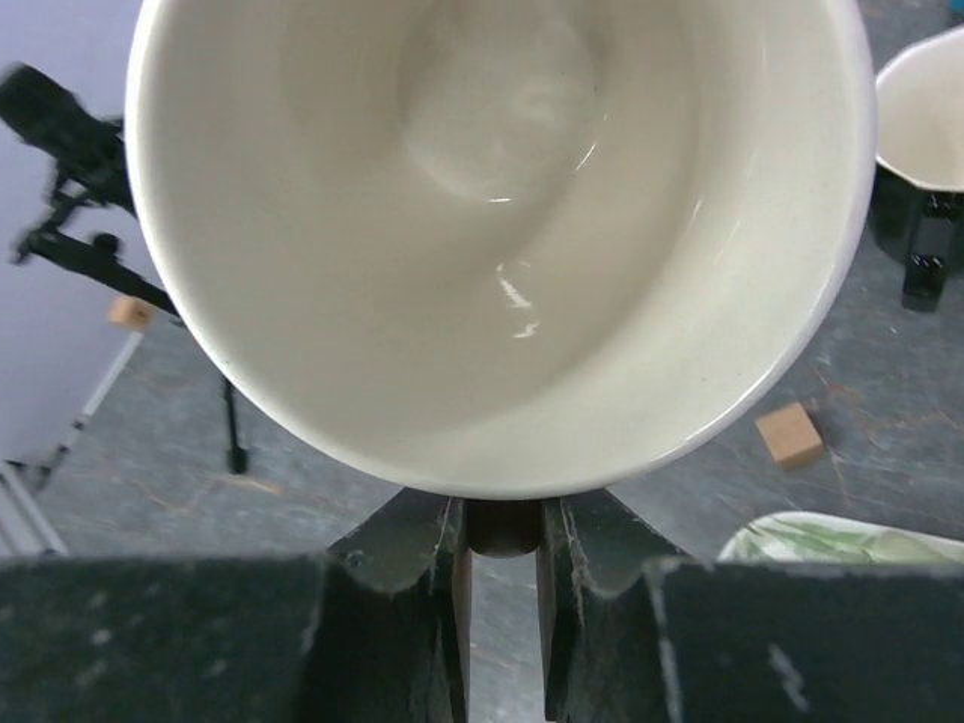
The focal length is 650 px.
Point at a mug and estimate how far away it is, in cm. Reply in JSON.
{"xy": [502, 207], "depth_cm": 12.9}
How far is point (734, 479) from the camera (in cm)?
36.8
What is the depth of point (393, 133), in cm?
12.1
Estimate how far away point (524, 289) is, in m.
0.12
